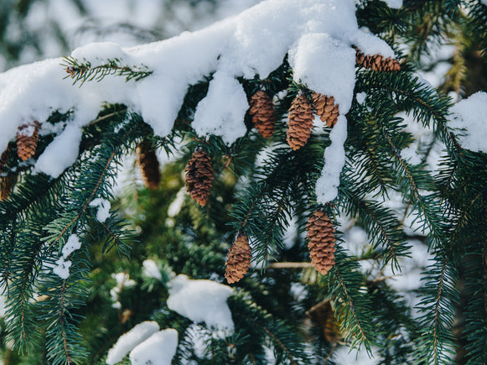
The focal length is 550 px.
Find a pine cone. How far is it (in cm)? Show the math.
Location: (321, 241)
Edges: (318, 210), (323, 273)
Apparent size = sqrt((323 - 318)^2 + (273 - 210)^2) = 63 px
Actual size: about 4.5 cm
Distance = focal length * actual size / apparent size = 550 * 4.5 / 63 = 39.3 cm
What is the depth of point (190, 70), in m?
0.417
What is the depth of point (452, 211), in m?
0.426
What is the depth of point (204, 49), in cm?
42.3
